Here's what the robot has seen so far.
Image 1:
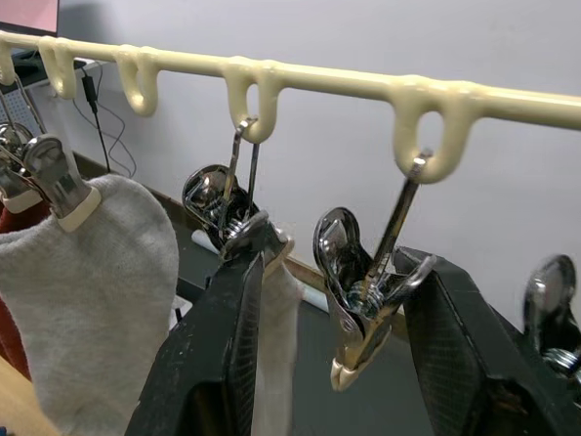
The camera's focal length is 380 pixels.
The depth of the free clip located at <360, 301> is 88 millimetres.
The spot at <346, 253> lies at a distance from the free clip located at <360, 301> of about 12 millimetres.
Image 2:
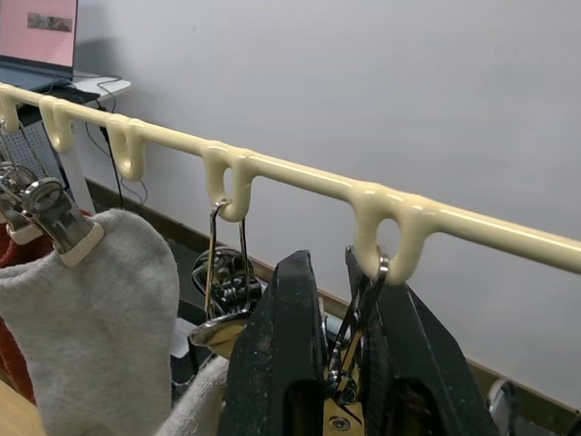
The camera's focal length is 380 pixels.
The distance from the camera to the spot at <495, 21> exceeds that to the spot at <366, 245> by 550 millimetres.
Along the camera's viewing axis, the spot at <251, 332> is 68 millimetres out.
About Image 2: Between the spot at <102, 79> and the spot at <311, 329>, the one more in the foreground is the spot at <311, 329>.
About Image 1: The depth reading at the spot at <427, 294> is 80 millimetres.
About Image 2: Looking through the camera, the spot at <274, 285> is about 77 millimetres away.
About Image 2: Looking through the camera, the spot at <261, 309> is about 72 millimetres away.
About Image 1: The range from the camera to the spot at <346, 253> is 93 millimetres.
